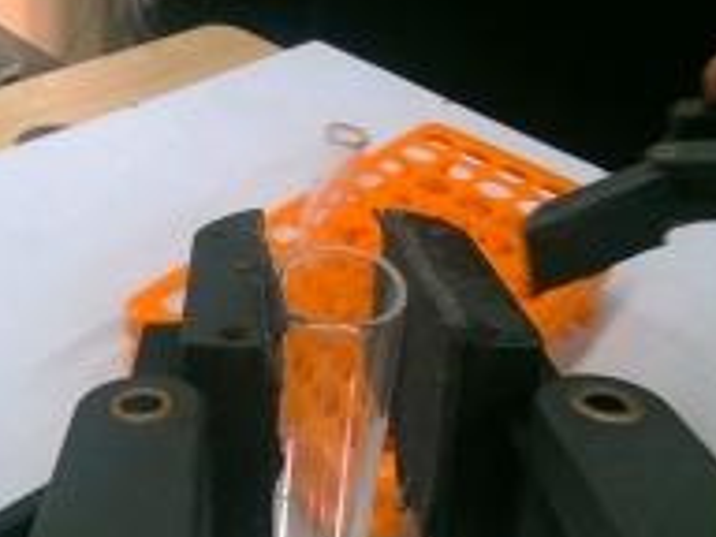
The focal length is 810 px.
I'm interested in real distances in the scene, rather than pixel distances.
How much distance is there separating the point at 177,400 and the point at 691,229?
1.658 ft

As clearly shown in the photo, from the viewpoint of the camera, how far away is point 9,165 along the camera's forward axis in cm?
43.2

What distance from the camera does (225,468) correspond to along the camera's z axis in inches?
3.19

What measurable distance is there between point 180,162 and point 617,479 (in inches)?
16.96

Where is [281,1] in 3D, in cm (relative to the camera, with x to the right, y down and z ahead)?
(-14.5, -49.1, 148.1)

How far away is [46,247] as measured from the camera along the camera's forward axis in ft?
1.254

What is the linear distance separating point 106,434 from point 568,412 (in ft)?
0.133

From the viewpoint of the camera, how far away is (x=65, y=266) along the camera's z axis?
373 mm

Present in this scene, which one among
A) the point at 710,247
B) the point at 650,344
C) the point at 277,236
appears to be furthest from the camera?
the point at 710,247

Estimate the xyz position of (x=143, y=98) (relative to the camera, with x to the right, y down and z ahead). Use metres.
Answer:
(-0.155, -0.122, 0.565)

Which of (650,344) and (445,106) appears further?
(445,106)

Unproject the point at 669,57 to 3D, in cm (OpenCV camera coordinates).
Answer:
(39.1, -27.0, 110.0)

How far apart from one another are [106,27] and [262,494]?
188.9 centimetres

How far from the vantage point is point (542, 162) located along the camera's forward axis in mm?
542

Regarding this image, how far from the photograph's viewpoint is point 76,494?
0.194 ft

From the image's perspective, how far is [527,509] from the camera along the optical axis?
8.1 centimetres

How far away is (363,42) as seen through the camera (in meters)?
1.412

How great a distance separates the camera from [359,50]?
142.4 cm

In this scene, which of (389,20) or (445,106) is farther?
(389,20)

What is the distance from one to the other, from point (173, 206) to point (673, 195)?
27.8 cm

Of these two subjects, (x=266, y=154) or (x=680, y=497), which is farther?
(x=266, y=154)

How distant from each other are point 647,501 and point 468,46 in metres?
1.281

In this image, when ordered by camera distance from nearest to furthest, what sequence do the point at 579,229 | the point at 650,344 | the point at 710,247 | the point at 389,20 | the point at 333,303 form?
the point at 333,303 < the point at 579,229 < the point at 650,344 < the point at 710,247 < the point at 389,20
